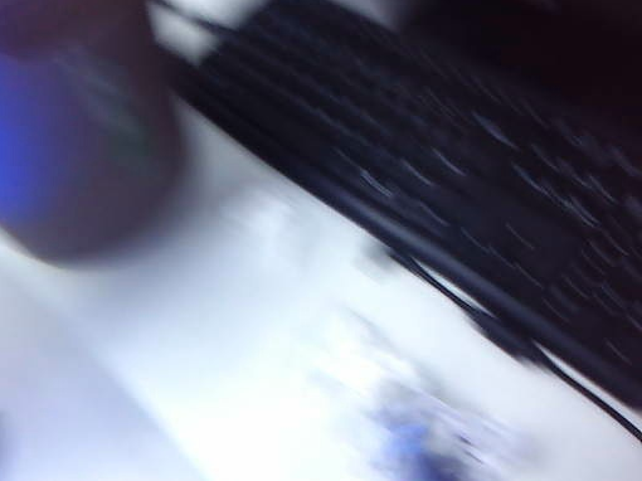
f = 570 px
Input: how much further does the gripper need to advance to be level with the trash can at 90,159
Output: 0.217 m.
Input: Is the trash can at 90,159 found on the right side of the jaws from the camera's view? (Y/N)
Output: N.
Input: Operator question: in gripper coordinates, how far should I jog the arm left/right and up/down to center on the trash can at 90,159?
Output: Left 0.082 m; down 0.068 m.
